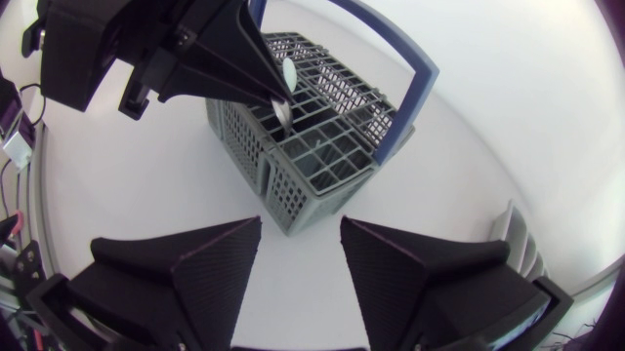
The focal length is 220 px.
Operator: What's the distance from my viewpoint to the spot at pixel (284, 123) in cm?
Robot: 15.6 centimeters
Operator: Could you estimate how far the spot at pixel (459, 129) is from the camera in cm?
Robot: 47.2 centimeters
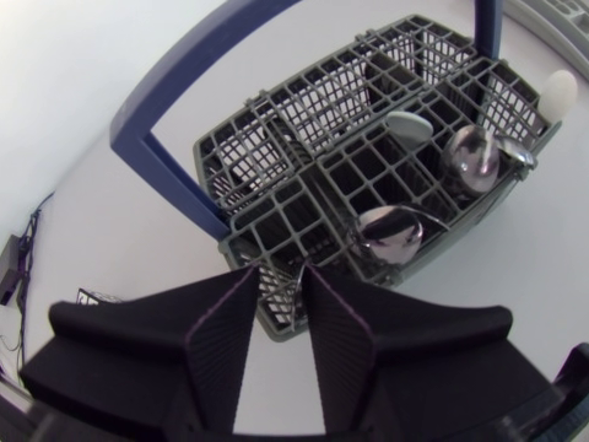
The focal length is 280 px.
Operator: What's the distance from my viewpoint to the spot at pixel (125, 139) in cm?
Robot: 8.0 centimeters
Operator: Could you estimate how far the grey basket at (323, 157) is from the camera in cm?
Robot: 14.3 centimeters
